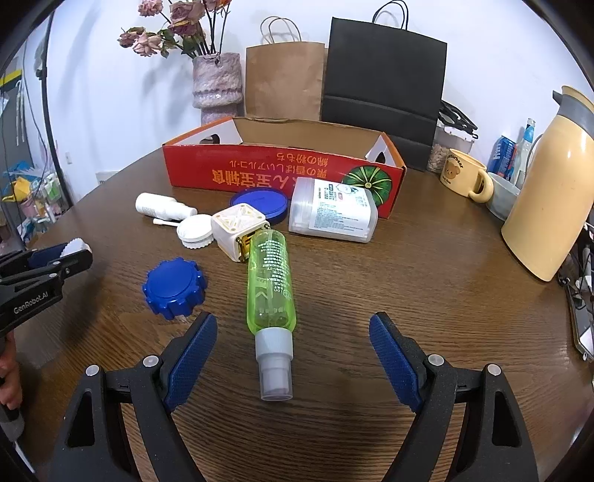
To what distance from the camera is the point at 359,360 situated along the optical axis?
13.7 cm

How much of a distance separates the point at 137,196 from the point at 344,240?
0.32 meters

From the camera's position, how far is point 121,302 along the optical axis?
155 mm

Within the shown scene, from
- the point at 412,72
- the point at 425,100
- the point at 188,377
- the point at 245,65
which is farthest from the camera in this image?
the point at 245,65

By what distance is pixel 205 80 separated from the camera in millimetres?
398

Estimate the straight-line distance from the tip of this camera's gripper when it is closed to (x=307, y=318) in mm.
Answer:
36

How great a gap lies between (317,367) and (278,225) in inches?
6.09

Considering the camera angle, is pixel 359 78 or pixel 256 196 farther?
pixel 359 78

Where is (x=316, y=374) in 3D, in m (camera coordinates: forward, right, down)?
(0.130, 0.014, 0.079)

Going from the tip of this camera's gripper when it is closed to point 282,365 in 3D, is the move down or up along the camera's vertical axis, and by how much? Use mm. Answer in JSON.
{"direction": "down", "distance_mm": 25}

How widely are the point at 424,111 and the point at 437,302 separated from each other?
1.348 ft

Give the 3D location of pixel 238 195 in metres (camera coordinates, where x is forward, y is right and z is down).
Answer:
(0.262, -0.066, -0.067)

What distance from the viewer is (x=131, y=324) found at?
0.14 metres

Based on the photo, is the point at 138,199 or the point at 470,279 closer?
the point at 470,279

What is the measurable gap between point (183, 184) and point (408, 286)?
0.32 m

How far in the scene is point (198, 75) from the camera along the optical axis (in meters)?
0.39

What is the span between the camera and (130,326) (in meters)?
0.14

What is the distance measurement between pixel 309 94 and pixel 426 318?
50.3 centimetres

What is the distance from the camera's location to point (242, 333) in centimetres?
14.9

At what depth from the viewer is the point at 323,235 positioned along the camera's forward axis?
22.1 centimetres

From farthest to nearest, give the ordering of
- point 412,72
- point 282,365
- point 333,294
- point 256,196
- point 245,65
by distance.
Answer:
point 245,65, point 412,72, point 256,196, point 333,294, point 282,365

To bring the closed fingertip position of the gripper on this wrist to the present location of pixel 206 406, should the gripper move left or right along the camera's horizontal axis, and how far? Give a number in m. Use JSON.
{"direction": "left", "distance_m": 0.054}

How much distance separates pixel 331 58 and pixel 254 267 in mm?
458

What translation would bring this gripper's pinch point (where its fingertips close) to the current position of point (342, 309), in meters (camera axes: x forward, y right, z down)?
(0.040, 0.036, 0.008)

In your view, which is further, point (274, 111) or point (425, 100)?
point (274, 111)

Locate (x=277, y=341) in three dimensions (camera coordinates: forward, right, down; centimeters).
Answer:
(12.0, -0.9, 5.0)

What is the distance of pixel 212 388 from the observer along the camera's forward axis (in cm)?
11.7
